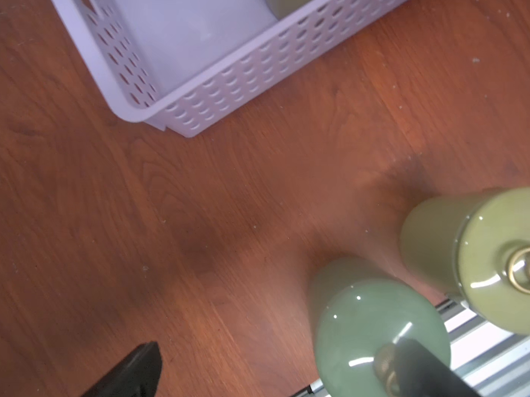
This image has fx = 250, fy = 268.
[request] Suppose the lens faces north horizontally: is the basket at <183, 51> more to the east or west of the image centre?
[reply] west
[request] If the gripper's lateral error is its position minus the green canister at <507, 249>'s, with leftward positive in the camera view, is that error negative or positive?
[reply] positive
